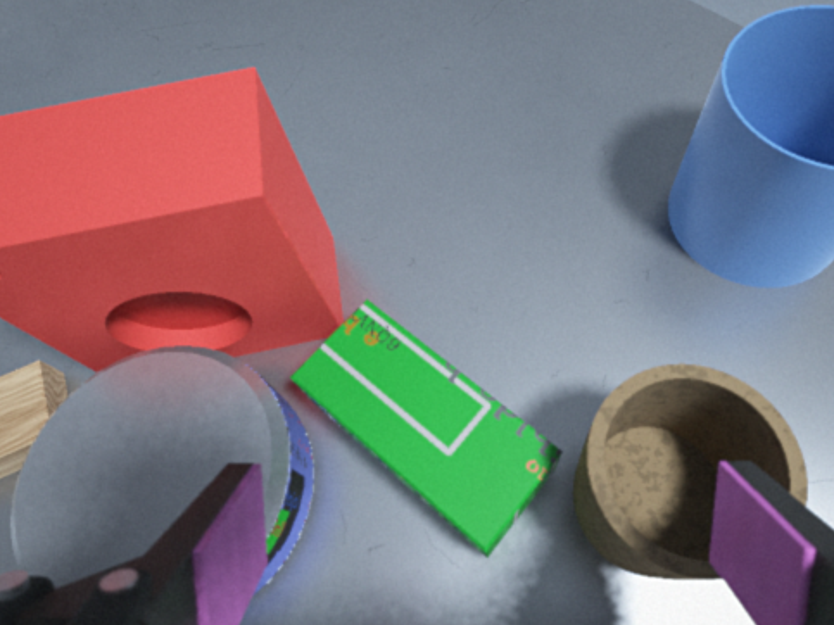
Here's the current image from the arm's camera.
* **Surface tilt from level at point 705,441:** 86°
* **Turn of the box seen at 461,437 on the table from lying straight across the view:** 42°
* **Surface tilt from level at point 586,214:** 0°
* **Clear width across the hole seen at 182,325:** 4.5 cm
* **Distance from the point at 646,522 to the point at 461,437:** 6.4 cm
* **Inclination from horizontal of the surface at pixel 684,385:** 88°
